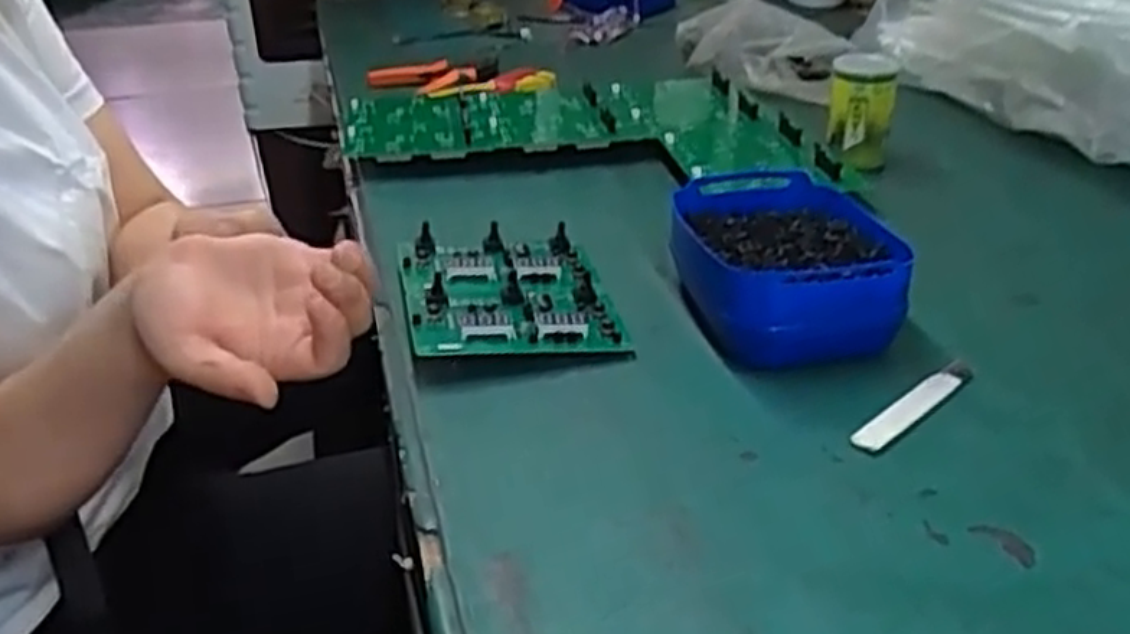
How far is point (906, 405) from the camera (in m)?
0.71
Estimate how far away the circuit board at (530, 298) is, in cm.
84.4
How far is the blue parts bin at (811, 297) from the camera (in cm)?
82.7
